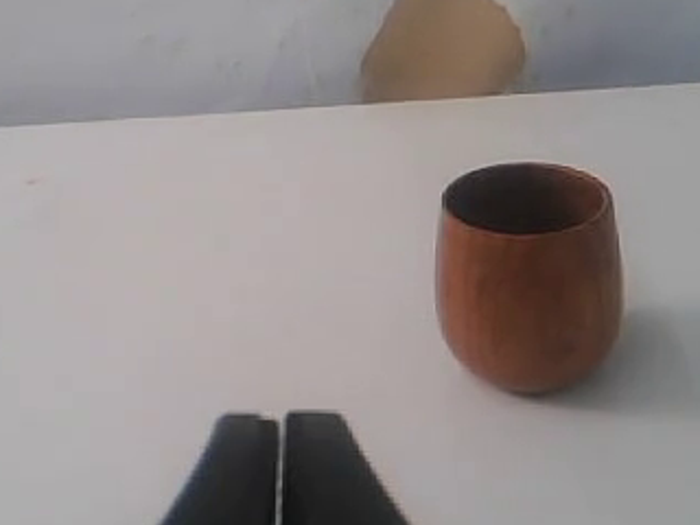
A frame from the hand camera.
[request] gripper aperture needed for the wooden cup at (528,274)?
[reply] 7.0 cm.
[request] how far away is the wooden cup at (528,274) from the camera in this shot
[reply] 40.0 cm.
